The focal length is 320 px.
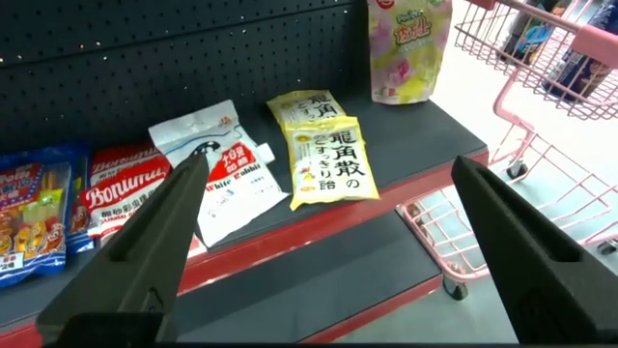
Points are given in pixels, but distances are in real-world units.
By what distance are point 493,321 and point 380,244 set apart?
0.377 metres

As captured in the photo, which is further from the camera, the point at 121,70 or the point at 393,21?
the point at 393,21

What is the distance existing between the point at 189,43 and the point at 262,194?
281 mm

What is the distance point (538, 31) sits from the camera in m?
0.537

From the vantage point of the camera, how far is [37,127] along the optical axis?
502 mm

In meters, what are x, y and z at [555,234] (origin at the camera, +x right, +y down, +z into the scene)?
(0.068, 0.015, 0.087)

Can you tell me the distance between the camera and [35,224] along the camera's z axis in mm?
419

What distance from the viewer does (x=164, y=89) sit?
1.804 feet

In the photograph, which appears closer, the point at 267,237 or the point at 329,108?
the point at 267,237

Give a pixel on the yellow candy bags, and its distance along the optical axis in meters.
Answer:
(332,159), 0.513 meters

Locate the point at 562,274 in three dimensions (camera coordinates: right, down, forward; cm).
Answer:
(6.0, 2.2, 7.5)

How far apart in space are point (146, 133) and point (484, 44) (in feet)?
2.097

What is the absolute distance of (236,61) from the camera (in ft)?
1.875

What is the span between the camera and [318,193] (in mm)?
467

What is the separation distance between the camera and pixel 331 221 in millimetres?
482

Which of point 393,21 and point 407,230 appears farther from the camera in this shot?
point 407,230

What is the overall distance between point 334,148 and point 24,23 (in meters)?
0.460

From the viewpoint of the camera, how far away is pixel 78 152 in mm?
527
